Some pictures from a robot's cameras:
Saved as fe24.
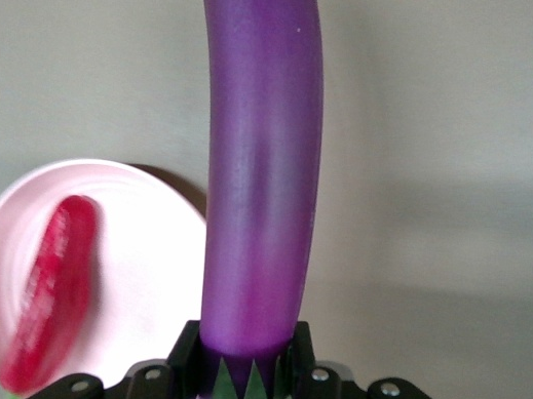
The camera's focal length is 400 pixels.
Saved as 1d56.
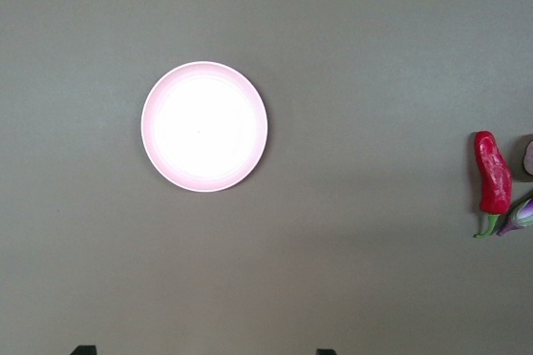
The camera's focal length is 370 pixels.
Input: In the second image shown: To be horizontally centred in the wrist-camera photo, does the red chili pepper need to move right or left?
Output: Left
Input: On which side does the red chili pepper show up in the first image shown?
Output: Left
